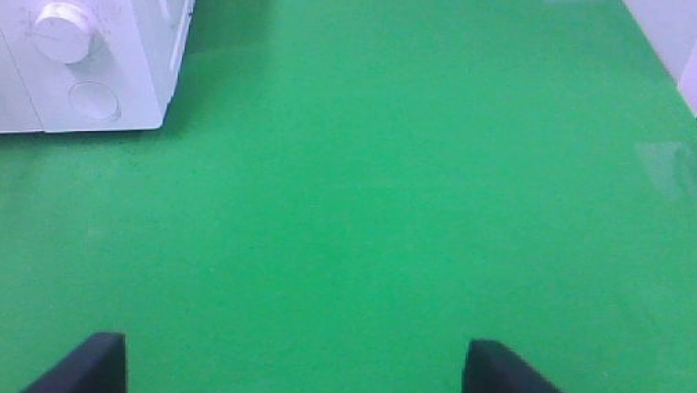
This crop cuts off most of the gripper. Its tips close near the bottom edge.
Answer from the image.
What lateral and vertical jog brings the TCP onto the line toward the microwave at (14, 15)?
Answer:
Left by 177 mm; up by 26 mm
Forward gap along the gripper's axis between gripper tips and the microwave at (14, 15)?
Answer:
369 mm
